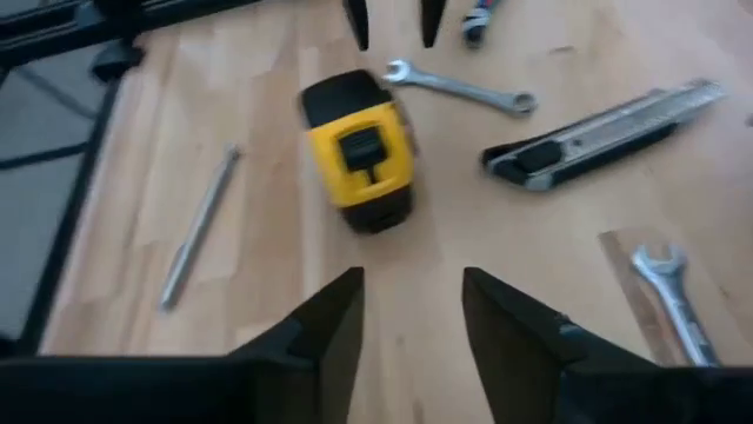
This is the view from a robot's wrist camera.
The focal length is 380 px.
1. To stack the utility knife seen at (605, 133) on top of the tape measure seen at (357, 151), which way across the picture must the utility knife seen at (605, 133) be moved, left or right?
left
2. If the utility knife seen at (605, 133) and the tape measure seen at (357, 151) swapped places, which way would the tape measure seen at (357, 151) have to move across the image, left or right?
right
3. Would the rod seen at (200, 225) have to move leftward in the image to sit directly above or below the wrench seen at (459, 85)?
no
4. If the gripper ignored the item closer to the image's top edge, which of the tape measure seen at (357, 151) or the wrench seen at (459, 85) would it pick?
the tape measure
